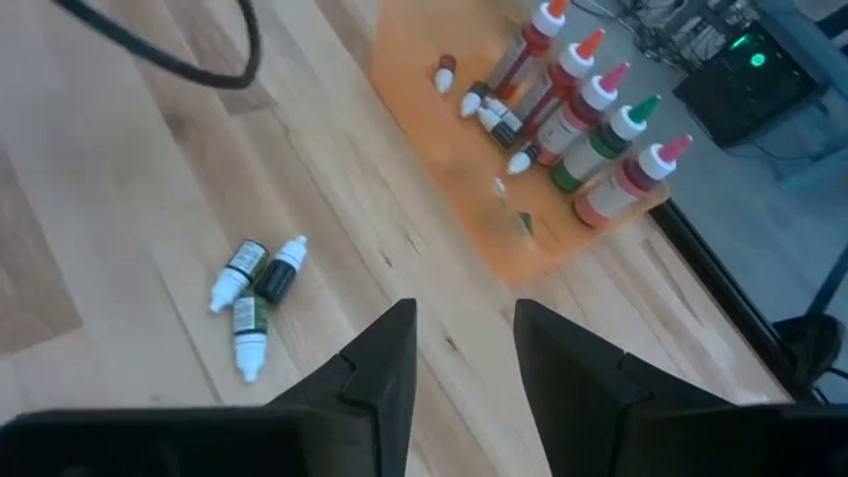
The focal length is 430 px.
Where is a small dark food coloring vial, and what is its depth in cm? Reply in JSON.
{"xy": [281, 270], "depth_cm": 27.3}
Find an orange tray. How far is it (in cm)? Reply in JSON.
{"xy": [431, 28], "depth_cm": 40.2}
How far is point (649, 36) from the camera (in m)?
2.632
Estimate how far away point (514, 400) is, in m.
0.315
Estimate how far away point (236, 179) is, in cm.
30.8
